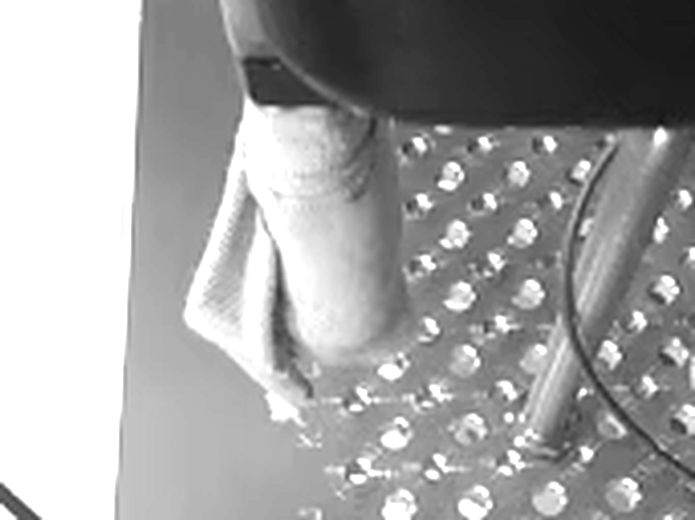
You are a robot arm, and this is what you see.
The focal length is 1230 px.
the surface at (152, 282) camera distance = 0.354 m
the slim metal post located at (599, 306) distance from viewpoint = 0.249 m
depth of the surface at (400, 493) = 0.327 m
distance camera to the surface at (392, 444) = 0.334 m
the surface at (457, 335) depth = 0.346 m
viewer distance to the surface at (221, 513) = 0.325 m
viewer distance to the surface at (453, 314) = 0.349 m
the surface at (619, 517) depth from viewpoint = 0.323 m
